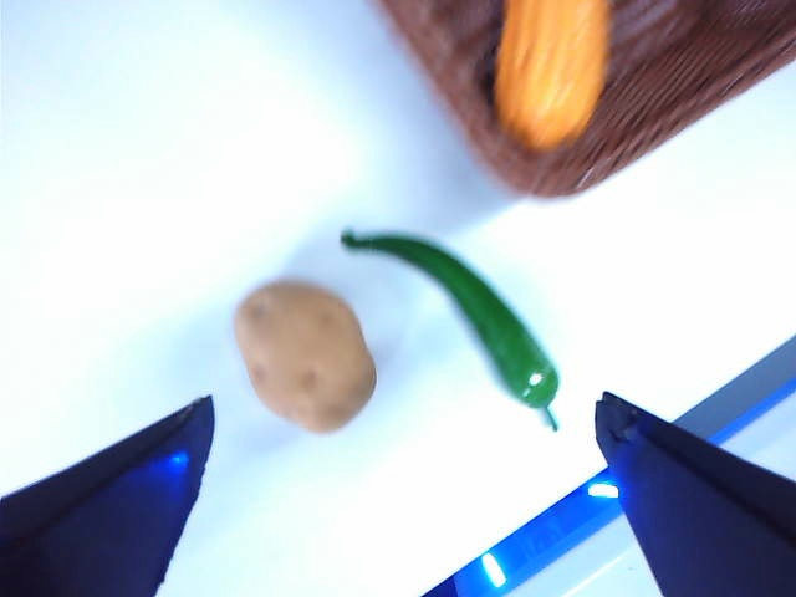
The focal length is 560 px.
teleop check: sideways distance from claw to the potato seen at column 305, row 355?
left 2.1 inches
Guess how far the potato seen at column 305, row 355 is from the lens.
11.4 inches
